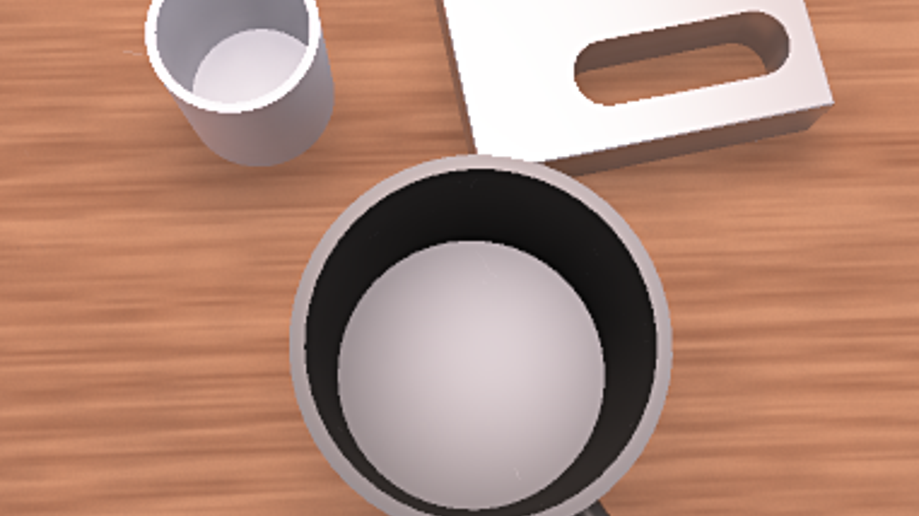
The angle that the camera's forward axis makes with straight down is 10 deg.
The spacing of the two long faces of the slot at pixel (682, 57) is 21 mm.
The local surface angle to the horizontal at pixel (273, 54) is 0 deg.
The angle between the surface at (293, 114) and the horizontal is 90 deg.
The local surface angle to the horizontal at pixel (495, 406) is 0 deg.
